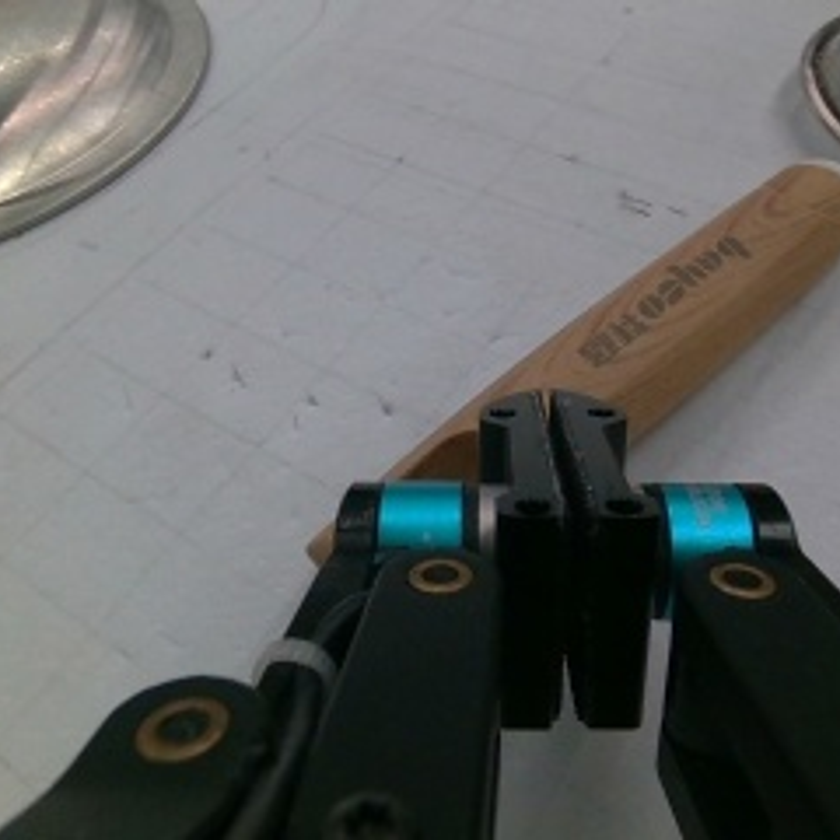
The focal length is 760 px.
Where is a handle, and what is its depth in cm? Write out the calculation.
Pixel: (659, 334)
Edge pixels: (603, 301), (680, 401)
Span in pixels = √((680 - 603)² + (401 - 301)²) = 126 px
True span ≈ 2.1 cm
Distance = focal length × true span / span in pixels = 760 × 2.1 / 126 = 12.7 cm
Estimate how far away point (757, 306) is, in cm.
13.2
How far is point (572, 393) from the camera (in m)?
0.099
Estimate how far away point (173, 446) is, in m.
0.139
